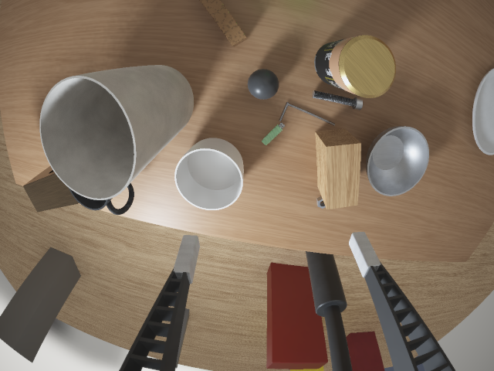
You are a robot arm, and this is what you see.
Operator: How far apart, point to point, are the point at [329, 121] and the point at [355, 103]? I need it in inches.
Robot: approx. 2.0 in
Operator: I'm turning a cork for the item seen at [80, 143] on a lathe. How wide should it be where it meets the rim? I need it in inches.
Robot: approx. 4.6 in
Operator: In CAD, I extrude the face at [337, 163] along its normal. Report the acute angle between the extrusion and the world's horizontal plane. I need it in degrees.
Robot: approx. 90°
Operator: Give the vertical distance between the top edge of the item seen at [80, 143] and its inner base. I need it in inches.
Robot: approx. 7.2 in
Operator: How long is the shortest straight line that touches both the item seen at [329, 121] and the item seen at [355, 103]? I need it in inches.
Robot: approx. 0.9 in
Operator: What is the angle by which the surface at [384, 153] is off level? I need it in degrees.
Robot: approx. 0°
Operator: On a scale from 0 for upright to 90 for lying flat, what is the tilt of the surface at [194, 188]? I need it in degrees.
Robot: approx. 4°
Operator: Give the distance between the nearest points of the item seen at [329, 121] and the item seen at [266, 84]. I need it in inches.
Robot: approx. 1.1 in
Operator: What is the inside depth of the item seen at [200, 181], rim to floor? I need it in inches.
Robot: approx. 2.1 in
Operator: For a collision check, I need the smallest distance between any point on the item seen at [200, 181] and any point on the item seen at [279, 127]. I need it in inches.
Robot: approx. 1.6 in
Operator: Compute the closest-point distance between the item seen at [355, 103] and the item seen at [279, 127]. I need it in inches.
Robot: approx. 2.3 in
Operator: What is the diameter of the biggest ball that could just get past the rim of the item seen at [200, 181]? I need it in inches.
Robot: approx. 3.8 in
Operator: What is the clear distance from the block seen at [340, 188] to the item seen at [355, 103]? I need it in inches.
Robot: approx. 1.4 in
